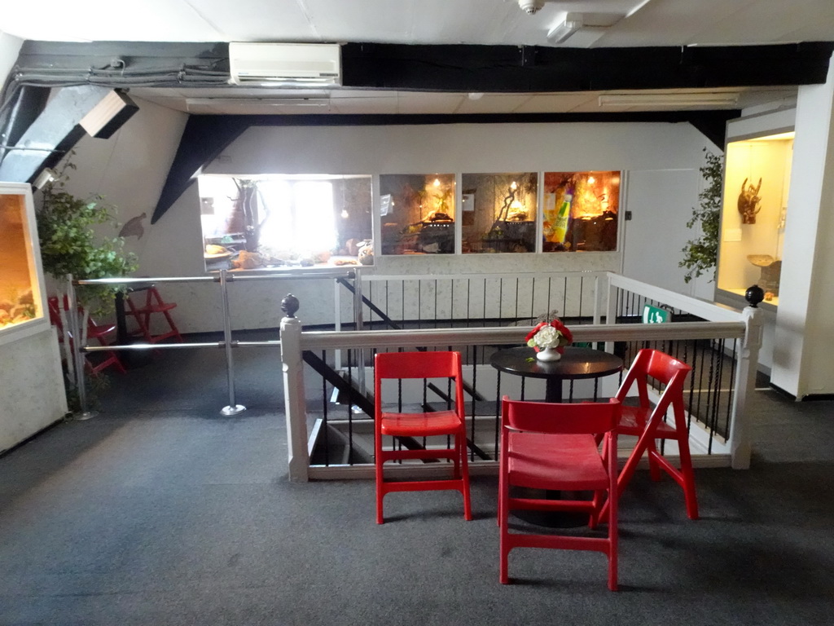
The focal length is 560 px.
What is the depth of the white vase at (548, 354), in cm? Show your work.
Opposite edges: (536, 355), (561, 355)
Physical size ≈ 13.3 cm
Apparent size = 561 − 536 = 25 px
Distance from the camera = focal length × physical size ÷ apparent size = 560 × 13.3 ÷ 25 = 297.9 cm
